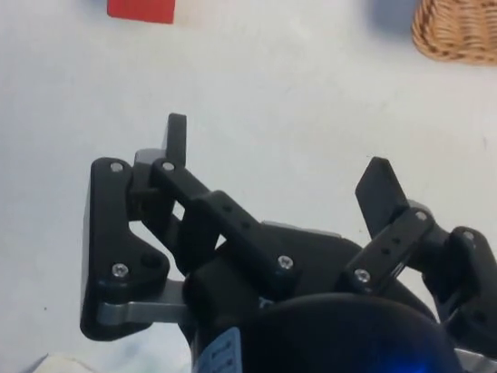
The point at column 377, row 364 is 413 mm above the table.
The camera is 475 mm above the table.
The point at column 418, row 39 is 60 mm above the table.
